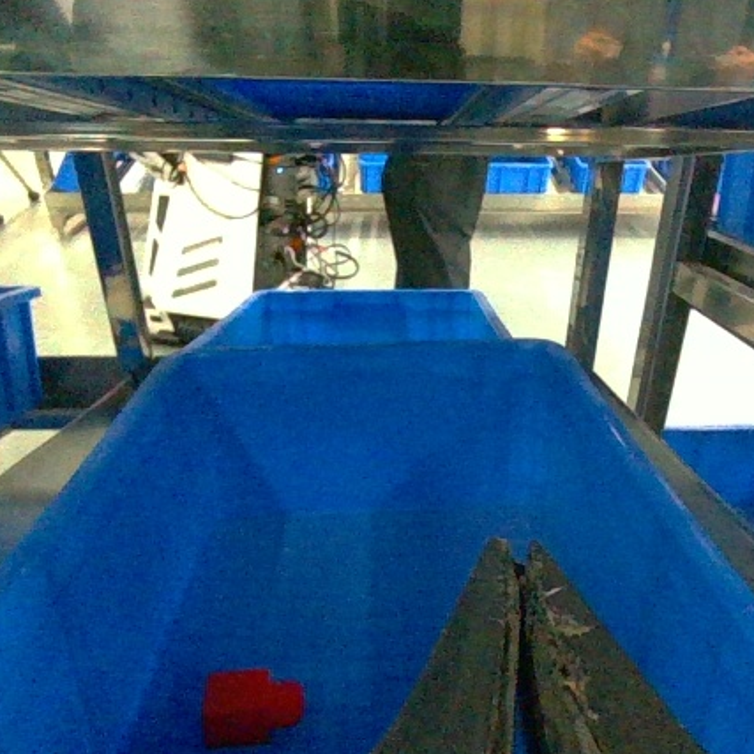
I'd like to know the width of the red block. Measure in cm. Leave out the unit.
5.8
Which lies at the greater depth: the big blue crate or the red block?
red block
